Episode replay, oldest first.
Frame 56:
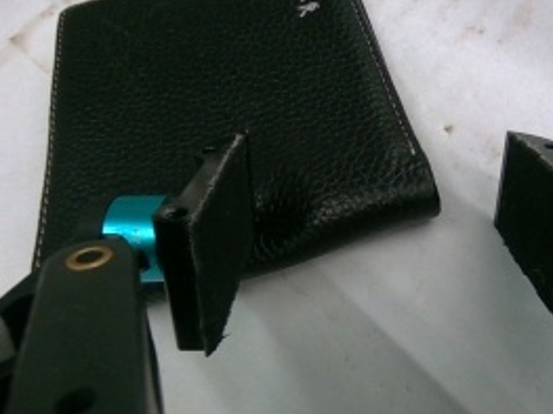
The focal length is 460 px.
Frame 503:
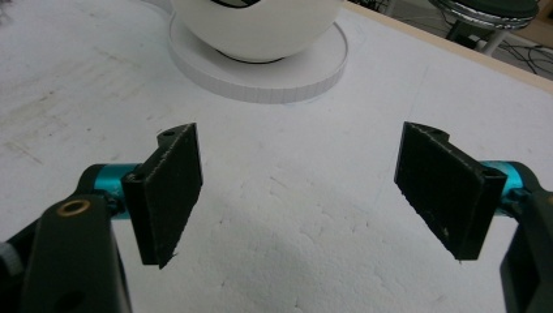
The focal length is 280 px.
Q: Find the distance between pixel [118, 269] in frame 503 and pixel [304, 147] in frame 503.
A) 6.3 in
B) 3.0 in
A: A
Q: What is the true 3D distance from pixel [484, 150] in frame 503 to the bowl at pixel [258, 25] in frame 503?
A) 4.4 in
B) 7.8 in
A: B
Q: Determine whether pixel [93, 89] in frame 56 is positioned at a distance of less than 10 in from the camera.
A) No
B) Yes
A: B
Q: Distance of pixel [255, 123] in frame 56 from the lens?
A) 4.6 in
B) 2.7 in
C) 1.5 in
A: A
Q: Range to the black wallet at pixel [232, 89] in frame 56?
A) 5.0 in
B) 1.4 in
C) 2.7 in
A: A
